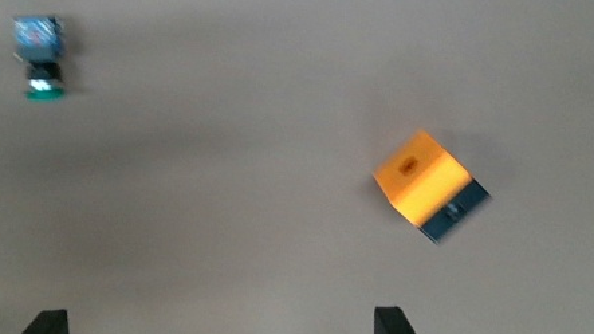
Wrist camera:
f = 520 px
To be in line with the button at 39,54, the fingertips should slide 0.188 metres to the left.
The gripper's remaining advance to be level with the button at 39,54 is 0.331 metres.
